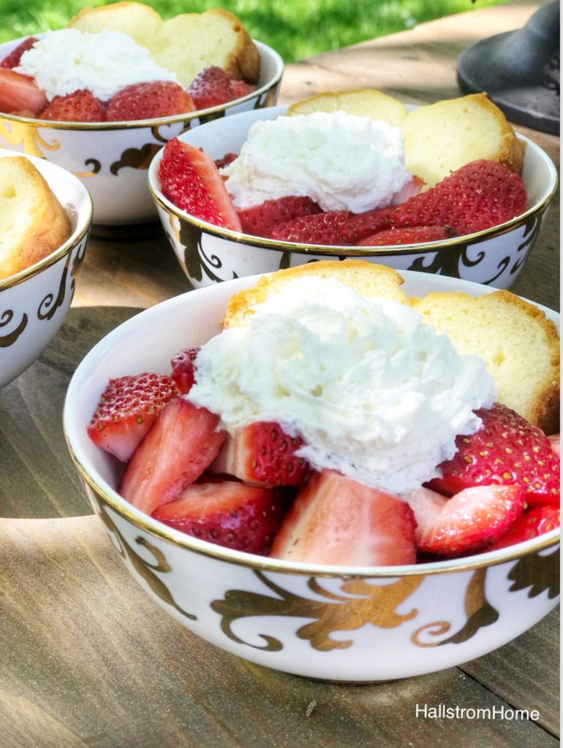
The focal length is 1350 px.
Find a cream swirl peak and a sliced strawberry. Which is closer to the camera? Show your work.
Cream swirl peak: pixel (347, 382), depth: about 29.4 cm
Sliced strawberry: pixel (451, 204), depth: about 36.8 cm
Comparison: 29.4 < 36.8
Closer to the camera: cream swirl peak
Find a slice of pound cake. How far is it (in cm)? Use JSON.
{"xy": [458, 136], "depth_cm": 41.0}
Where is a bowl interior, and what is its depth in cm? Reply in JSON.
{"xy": [242, 121], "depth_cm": 42.0}
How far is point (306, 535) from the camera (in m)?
0.276
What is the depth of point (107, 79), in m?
0.430
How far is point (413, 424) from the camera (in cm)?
28.8
